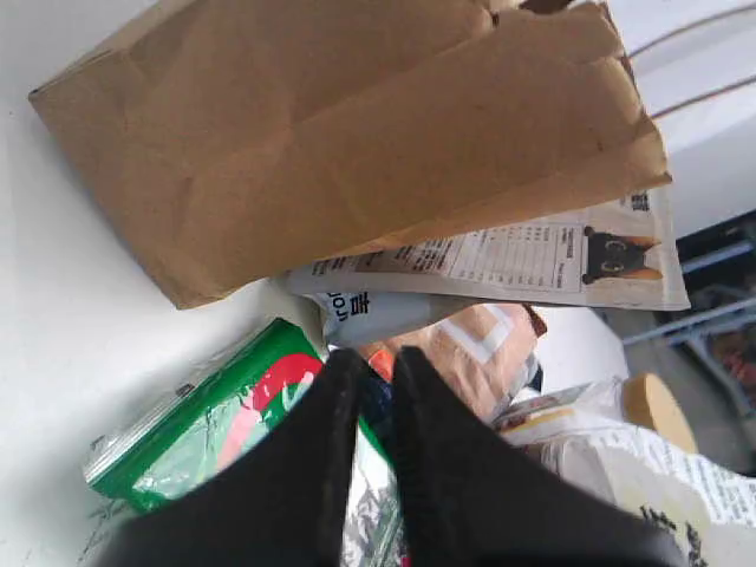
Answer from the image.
the green seaweed snack bag at pixel [213, 412] ahead of fingertips along the tool axis ... 142 mm
gripper lateral delta to the green seaweed snack bag at pixel [213, 412] ... left: 82 mm
